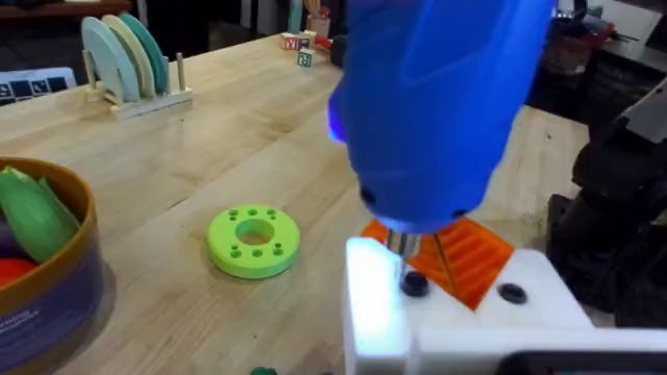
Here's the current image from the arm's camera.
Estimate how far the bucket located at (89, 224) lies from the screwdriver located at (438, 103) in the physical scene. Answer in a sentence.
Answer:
The bucket located at (89, 224) lies at a distance from the screwdriver located at (438, 103) of about 23.0 centimetres.
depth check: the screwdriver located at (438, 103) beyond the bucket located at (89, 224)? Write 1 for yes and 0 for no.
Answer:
0
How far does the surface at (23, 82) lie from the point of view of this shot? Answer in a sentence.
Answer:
The camera's distance to the surface at (23, 82) comes out to 124.9 centimetres.
